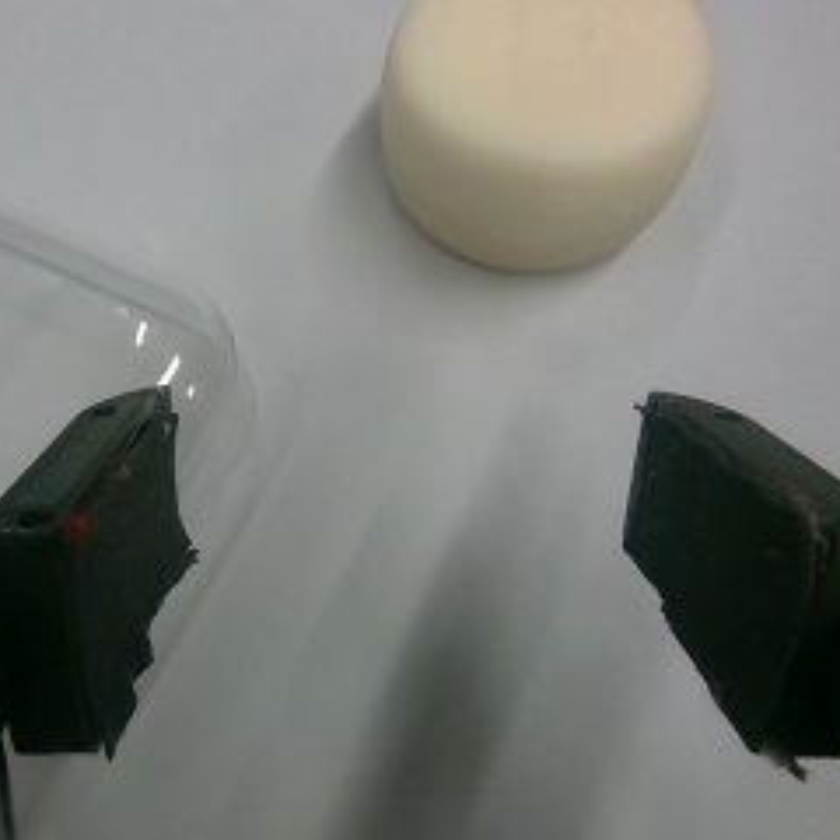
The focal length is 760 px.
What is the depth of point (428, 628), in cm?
14.0
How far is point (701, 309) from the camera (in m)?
0.161
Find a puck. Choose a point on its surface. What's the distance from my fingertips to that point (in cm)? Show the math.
Where the fingertips would meet: pixel (401, 470), depth ≈ 11.4 cm
Puck: pixel (547, 120), depth ≈ 13.7 cm
Ahead = object depth - fingertip depth = 13.7 - 11.4 = 2.3 cm
Right of the fingertips ≈ 2.8 cm
Down from the fingertips ≈ -6.2 cm
Distance = √(ahead² + right² + down²) = √(2.3² + 2.8² + (-6.2)²) = 7.2 cm
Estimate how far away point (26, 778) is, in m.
0.135
